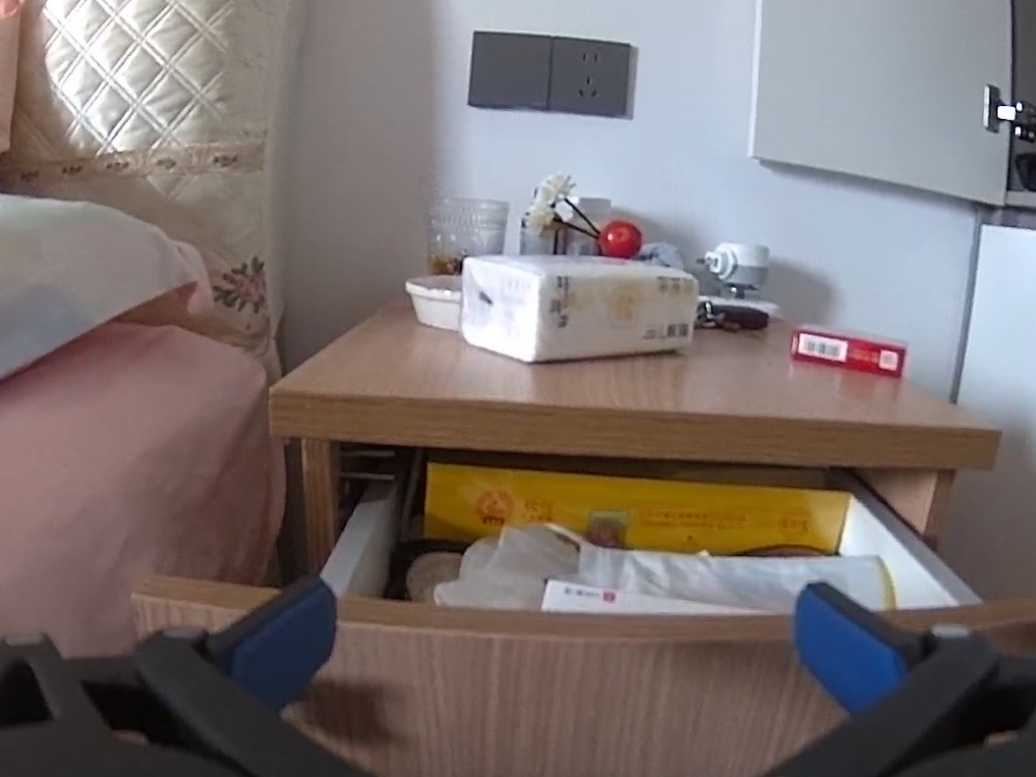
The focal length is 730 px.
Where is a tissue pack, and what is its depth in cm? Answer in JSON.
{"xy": [577, 308], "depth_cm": 42.8}
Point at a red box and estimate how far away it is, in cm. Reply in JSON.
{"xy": [848, 350], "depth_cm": 49.6}
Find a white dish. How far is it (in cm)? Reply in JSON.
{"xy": [432, 300], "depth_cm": 51.9}
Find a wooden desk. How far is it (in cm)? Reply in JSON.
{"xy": [641, 404], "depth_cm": 35.7}
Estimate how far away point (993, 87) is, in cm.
72.6
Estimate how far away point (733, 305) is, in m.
0.659
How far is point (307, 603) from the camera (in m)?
0.126
